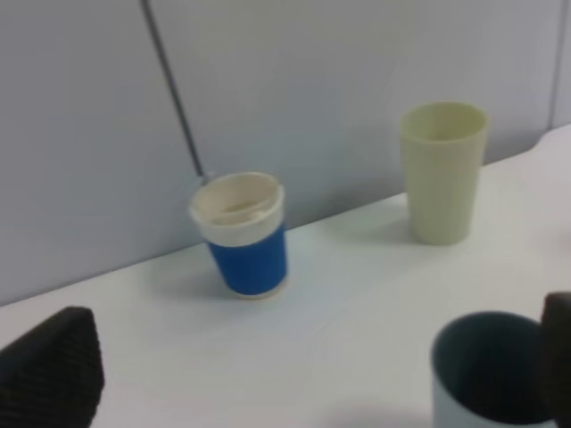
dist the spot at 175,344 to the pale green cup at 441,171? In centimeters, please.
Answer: 27.9
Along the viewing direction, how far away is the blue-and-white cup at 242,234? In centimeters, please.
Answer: 46.2
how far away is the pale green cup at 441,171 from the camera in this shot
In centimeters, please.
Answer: 49.0
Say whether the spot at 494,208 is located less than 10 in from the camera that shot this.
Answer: No.
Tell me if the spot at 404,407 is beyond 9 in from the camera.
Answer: Yes.
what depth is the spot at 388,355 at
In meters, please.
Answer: 0.427
